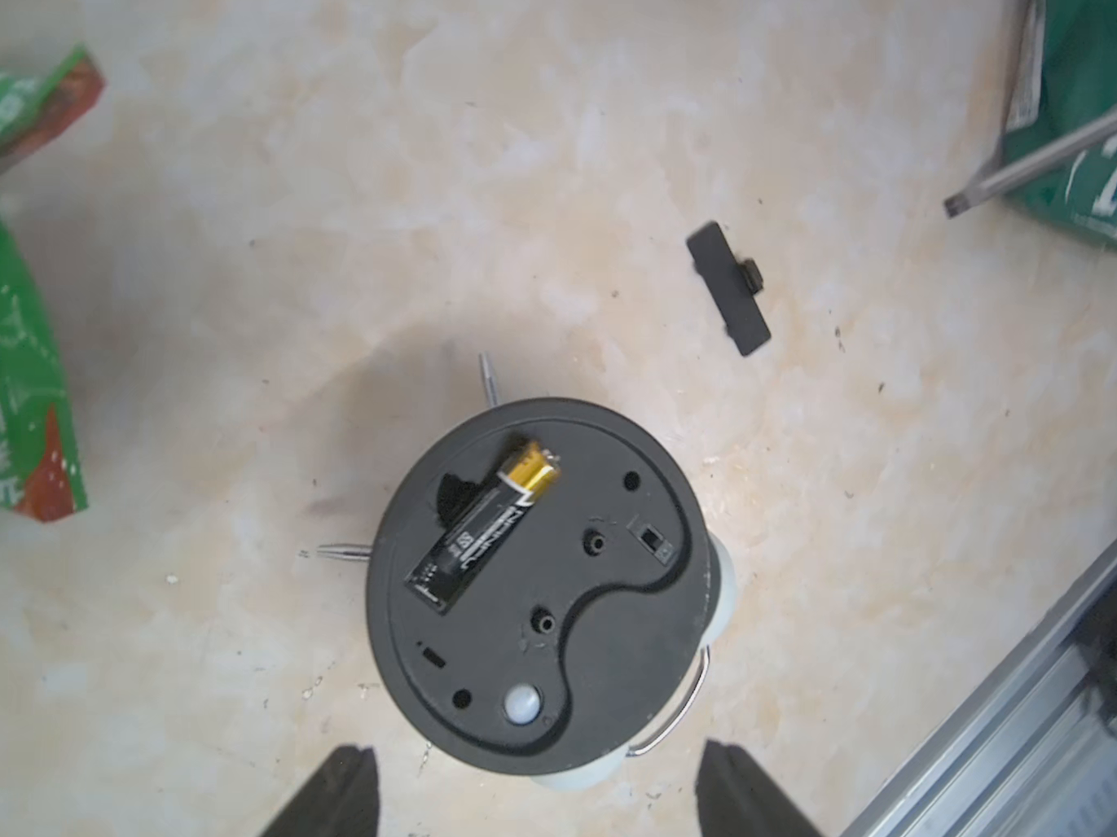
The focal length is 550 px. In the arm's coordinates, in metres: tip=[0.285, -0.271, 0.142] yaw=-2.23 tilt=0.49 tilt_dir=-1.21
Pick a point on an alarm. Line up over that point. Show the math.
Alarm: pixel (569, 610)
Where the gripper would land: (454, 610)
Error right in the picture: about 0.037 m
Error up in the picture: about -0.003 m
Picture right, in the arm's axes = (cos(yaw), sin(yaw)) = (cos(-2.23), sin(-2.23)) = (-0.612, -0.790)
Picture up, in the arm's axes = (-sin(yaw), cos(yaw)) = (0.790, -0.612)
Move = error right * picture right + error up * picture up = 0.037 * (-0.612, -0.790) + (-0.003) * (0.790, -0.612) = (-0.025, -0.027) m
Target = tip + move = (0.285, -0.271) + (-0.025, -0.027) = (0.260, -0.298) m
Length of the move = sqrt((-0.025)^2 + (-0.027)^2) = 0.037 m
Lined up before the move (within 0.02 m)? 0.037 >= 0.02, so no
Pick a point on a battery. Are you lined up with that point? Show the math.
Battery: pixel (478, 531)
Where the gripper would land: (454, 610)
Error right in the picture: about 0.007 m
Error up in the picture: about 0.023 m
Picture right, in the arm's axes = (cos(yaw), sin(yaw)) = (cos(-2.23), sin(-2.23)) = (-0.612, -0.790)
Picture up, in the arm's axes = (-sin(yaw), cos(yaw)) = (0.790, -0.612)
Move = error right * picture right + error up * picture up = 0.007 * (-0.612, -0.790) + 0.023 * (0.790, -0.612) = (0.014, -0.020) m
Target = tip + move = (0.285, -0.271) + (0.014, -0.020) = (0.299, -0.291) m
Length of the move = sqrt(0.014^2 + (-0.020)^2) = 0.024 m
Lined up (within 0.02 m)? 0.024 >= 0.02, so no
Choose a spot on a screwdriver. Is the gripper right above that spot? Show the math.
Screwdriver: pixel (1110, 123)
Where the gripper would land: (454, 610)
Error right in the picture: about 0.301 m
Error up in the picture: about 0.180 m
Picture right, in the arm's axes = (cos(yaw), sin(yaw)) = (cos(-2.23), sin(-2.23)) = (-0.612, -0.790)
Picture up, in the arm's axes = (-sin(yaw), cos(yaw)) = (0.790, -0.612)
Move = error right * picture right + error up * picture up = 0.301 * (-0.612, -0.790) + 0.180 * (0.790, -0.612) = (-0.042, -0.348) m
Target = tip + move = (0.285, -0.271) + (-0.042, -0.348) = (0.243, -0.619) m
Length of the move = sqrt((-0.042)^2 + (-0.348)^2) = 0.351 m
Lined up (within 0.02 m)? 0.351 >= 0.02, so no
